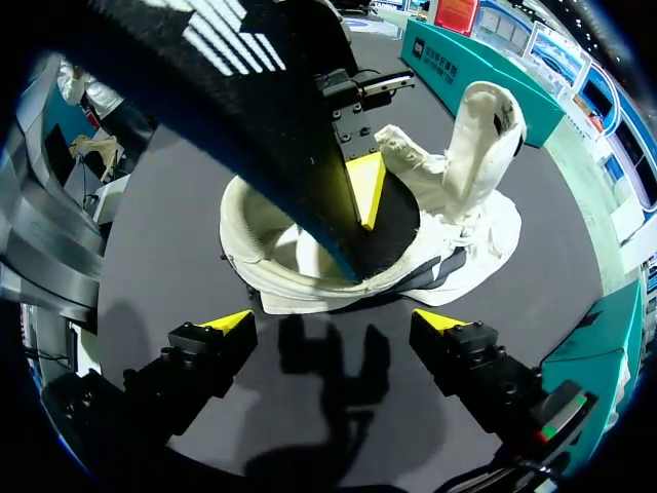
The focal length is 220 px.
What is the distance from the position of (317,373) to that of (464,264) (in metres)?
0.15

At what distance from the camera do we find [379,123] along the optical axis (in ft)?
0.98

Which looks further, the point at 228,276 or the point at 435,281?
the point at 228,276

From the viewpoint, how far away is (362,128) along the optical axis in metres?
0.12

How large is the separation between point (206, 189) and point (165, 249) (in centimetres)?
9.3

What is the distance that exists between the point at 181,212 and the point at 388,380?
0.982ft

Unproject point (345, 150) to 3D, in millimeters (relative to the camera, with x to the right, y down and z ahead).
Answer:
(7, -48, 115)

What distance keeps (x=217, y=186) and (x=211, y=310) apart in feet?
0.50

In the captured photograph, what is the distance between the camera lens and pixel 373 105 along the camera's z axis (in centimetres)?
14.5

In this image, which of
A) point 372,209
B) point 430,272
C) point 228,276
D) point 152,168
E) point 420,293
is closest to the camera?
point 372,209

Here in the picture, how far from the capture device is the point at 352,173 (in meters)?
0.11

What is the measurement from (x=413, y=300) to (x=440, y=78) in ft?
1.42

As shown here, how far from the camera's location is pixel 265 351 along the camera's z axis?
16.9 centimetres

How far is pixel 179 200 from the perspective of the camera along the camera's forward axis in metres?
0.23

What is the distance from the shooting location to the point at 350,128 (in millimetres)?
119

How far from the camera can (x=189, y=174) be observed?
0.25m

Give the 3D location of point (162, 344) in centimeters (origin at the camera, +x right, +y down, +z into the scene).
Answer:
(-18.5, 11.8, 16.0)

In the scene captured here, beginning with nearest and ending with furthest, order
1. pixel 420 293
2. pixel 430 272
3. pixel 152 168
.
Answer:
pixel 430 272
pixel 420 293
pixel 152 168

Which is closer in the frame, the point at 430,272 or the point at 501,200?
the point at 430,272

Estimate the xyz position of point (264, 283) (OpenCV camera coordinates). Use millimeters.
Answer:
(-38, 27, 115)

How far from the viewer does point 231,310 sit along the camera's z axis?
7.22 inches

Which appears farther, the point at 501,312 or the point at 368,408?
the point at 501,312

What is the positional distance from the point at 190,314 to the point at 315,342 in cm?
13.2
